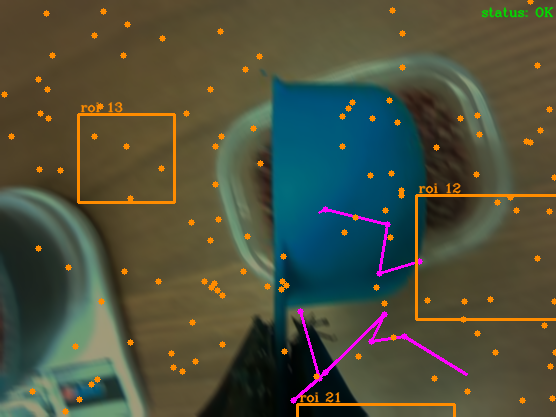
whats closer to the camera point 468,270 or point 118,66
point 468,270
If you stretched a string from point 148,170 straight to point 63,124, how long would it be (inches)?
3.8
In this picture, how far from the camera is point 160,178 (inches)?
12.7
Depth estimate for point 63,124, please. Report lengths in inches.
13.5
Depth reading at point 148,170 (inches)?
12.8
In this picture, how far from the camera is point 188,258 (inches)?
12.6
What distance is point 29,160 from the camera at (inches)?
14.0
